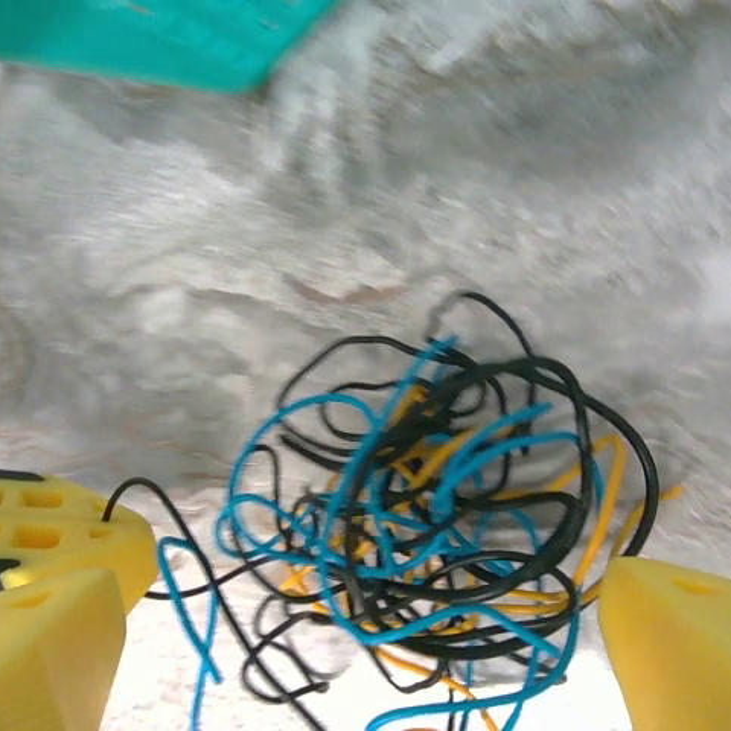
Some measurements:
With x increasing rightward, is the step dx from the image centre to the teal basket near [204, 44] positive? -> no
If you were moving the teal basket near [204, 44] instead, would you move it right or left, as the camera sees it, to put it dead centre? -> right
